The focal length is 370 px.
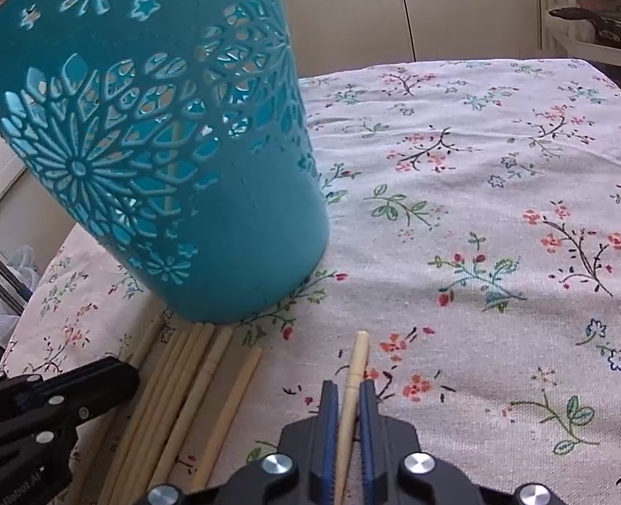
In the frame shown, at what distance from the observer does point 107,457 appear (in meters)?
0.135

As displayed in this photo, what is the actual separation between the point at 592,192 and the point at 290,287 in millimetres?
166

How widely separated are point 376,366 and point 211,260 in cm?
7.4

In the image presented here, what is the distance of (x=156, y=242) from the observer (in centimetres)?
12.5

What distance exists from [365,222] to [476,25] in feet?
3.142

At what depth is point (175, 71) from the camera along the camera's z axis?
88mm

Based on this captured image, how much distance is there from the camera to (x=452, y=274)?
146 mm

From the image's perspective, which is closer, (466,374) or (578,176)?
(466,374)

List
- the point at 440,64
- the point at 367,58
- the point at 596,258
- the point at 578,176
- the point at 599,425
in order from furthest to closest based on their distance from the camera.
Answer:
the point at 367,58, the point at 440,64, the point at 578,176, the point at 596,258, the point at 599,425

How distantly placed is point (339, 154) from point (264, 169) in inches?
4.71

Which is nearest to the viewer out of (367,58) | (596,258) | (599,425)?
(599,425)

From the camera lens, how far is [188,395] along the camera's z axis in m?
0.148

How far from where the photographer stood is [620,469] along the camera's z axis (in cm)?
7.0

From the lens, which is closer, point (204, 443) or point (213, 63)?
point (213, 63)

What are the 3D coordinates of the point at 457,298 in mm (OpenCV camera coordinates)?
(58, 18, 137)

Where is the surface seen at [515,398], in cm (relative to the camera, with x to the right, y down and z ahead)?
(6.9, 4.8, 10.3)

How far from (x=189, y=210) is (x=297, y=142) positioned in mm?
49

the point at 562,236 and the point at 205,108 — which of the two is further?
the point at 562,236

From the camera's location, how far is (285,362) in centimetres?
14.4

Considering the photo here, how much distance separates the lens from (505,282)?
13.5 centimetres

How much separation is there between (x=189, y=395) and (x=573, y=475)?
15.0 centimetres

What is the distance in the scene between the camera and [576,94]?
0.219 meters

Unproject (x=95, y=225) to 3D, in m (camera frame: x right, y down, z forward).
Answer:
(-0.080, -0.013, 0.120)
